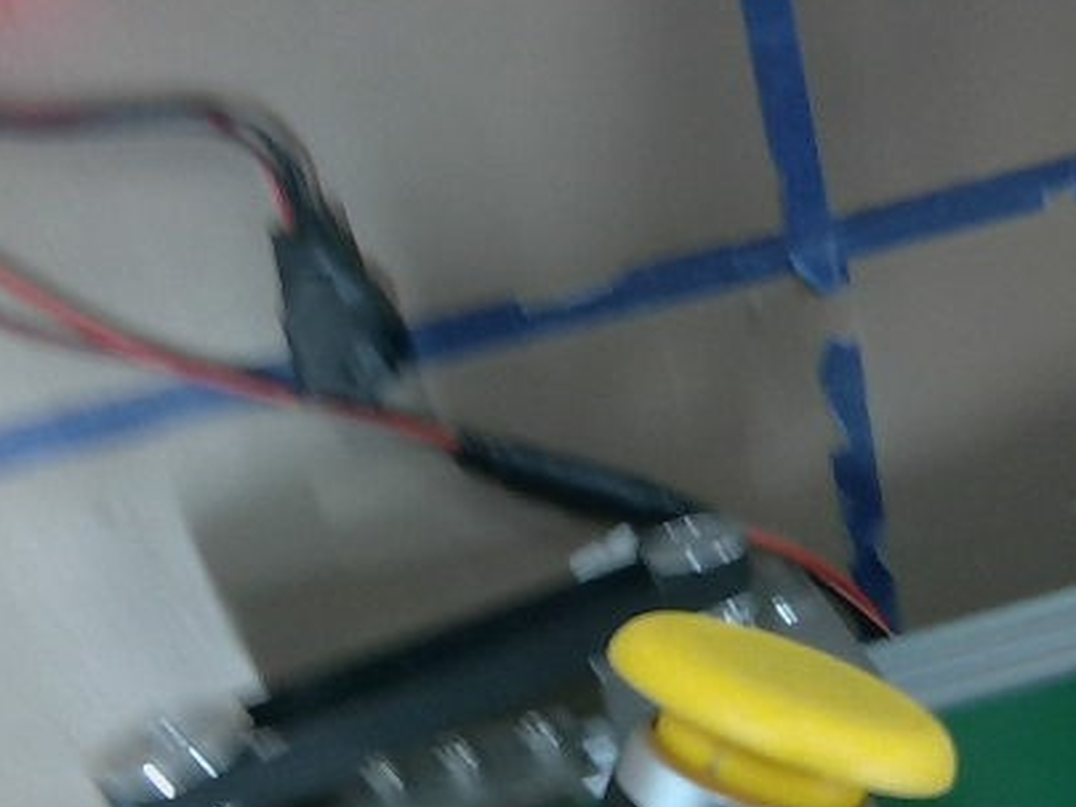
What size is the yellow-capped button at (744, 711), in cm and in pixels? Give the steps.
Actual span ~ 4.0 cm
Endpoints: (608, 657), (944, 792)
Span in pixels = sqrt((944 - 608)**2 + (792 - 657)**2) = 362 px
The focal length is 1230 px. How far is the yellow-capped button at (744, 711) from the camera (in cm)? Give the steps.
Distance = focal length * actual span / span in pixels = 1230 * 4.0 / 362 = 13.6 cm
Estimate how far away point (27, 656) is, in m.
0.274
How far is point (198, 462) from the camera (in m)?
0.263
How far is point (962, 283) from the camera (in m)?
0.264
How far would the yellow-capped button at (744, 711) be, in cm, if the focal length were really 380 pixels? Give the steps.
Distance = focal length * actual span / span in pixels = 380 * 4.0 / 362 = 4.2 cm
